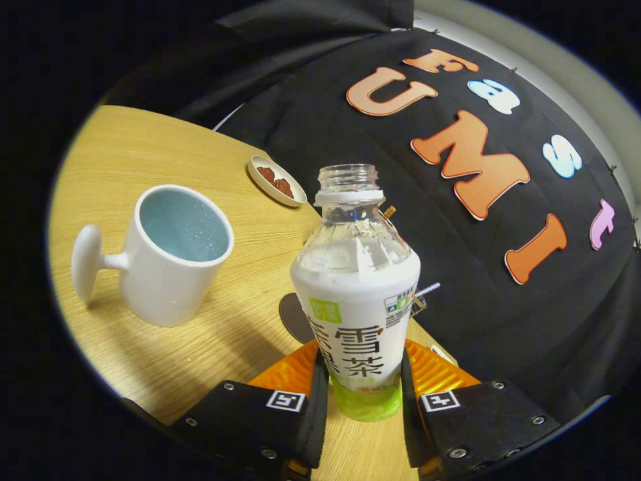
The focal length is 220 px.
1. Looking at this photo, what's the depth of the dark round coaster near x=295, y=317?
25.3 cm
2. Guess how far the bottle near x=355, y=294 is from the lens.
7.1 cm
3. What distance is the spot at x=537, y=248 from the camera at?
43.9 cm
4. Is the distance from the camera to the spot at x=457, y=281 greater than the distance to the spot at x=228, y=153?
yes
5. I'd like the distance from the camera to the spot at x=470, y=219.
52.7 cm
